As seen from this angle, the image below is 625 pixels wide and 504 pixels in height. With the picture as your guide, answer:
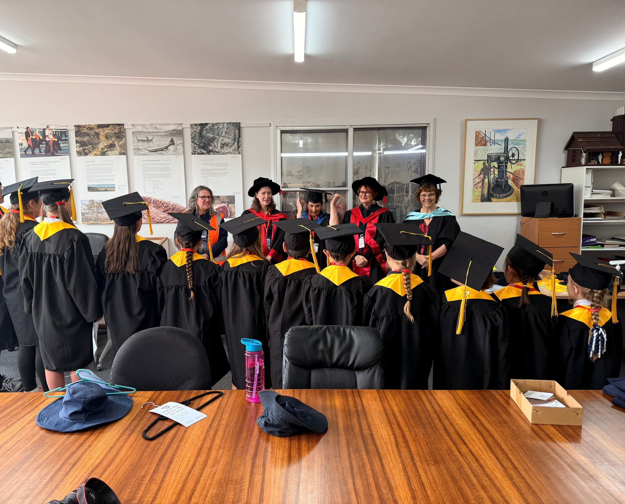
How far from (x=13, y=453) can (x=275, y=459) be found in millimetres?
761

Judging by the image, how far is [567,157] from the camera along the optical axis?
495cm

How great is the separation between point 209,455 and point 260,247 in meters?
1.55

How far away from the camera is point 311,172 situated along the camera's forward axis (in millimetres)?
5016

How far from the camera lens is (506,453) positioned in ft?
3.77

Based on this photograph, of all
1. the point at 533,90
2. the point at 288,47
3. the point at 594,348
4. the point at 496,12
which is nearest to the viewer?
the point at 594,348

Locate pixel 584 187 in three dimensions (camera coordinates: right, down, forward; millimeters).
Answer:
(3240, -765, 4727)

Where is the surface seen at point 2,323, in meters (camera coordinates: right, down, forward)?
(-2.24, 0.52, 2.87)

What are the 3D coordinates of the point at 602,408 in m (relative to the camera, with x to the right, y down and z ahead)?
(1.02, 0.55, 1.39)

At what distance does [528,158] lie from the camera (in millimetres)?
4930

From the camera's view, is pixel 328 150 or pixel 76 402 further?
pixel 328 150

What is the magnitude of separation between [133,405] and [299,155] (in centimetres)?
401

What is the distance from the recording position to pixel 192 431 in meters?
1.26

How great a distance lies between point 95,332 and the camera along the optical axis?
11.4 ft

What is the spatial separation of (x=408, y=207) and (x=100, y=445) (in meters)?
4.42

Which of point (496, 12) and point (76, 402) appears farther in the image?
point (496, 12)

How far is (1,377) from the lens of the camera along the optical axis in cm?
279

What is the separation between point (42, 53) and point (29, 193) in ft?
7.46

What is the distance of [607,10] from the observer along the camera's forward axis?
289cm

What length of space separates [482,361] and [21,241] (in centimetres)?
284

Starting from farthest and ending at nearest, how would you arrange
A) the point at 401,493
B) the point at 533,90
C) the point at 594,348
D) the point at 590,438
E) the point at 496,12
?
the point at 533,90, the point at 496,12, the point at 594,348, the point at 590,438, the point at 401,493

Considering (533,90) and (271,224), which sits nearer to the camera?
(271,224)

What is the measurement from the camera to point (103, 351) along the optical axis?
3.59 m
